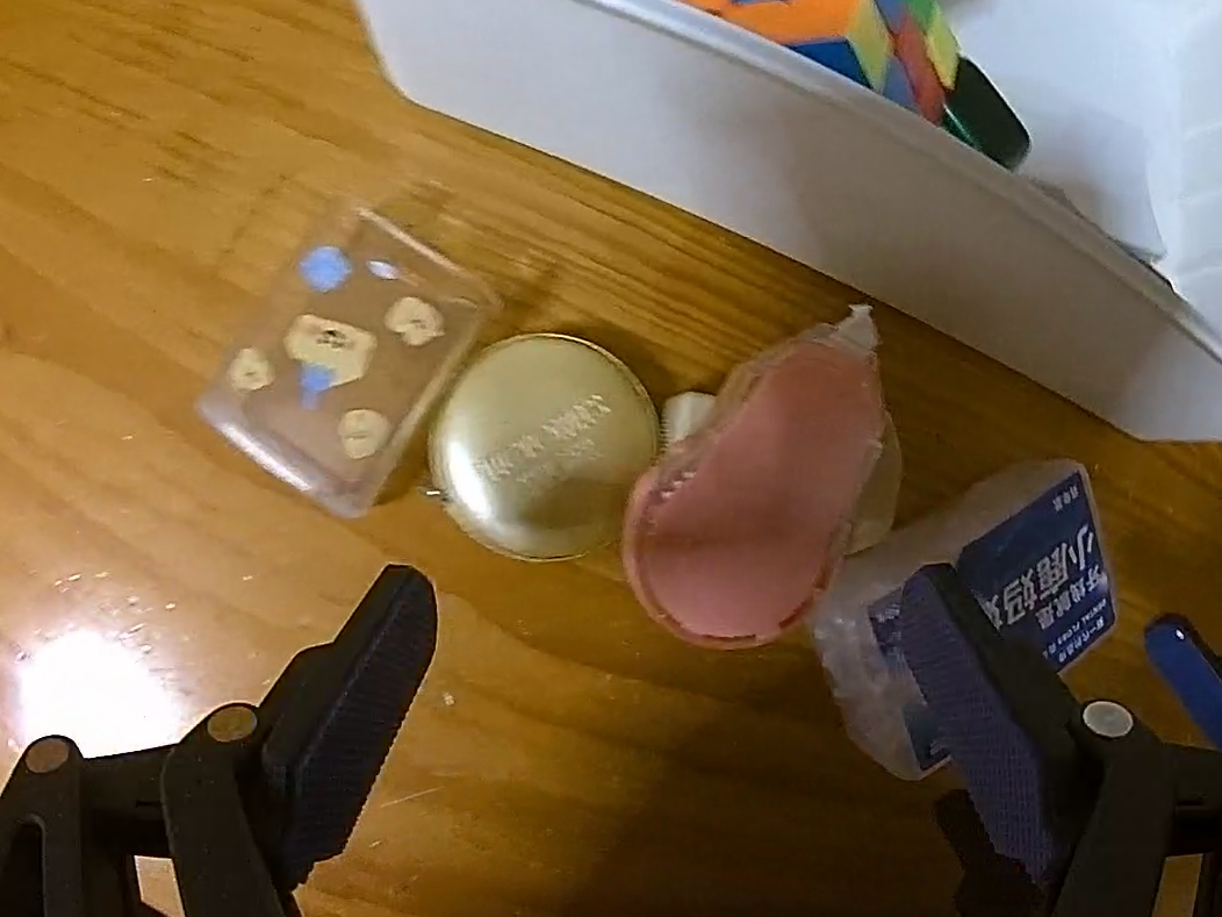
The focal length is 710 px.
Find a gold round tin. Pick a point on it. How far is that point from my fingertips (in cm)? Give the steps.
Where the fingertips would meet: pixel (659, 572), depth ≈ 13.1 cm
Gold round tin: pixel (544, 457), depth ≈ 15.7 cm
Ahead = object depth - fingertip depth = 15.7 - 13.1 = 2.6 cm
Right of the fingertips ≈ -2.6 cm
Down from the fingertips ≈ -1.9 cm
Total distance = √(ahead² + right² + down²) = √(2.6² + (-2.6)² + (-1.9)²) = 4.1 cm
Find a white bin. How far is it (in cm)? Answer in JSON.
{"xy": [776, 120], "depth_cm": 12.5}
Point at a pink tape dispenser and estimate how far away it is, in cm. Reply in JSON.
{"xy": [741, 502], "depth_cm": 14.0}
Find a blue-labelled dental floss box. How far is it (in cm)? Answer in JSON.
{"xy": [1008, 585], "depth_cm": 16.1}
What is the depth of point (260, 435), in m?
0.135
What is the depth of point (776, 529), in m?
0.141
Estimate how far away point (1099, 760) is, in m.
0.062
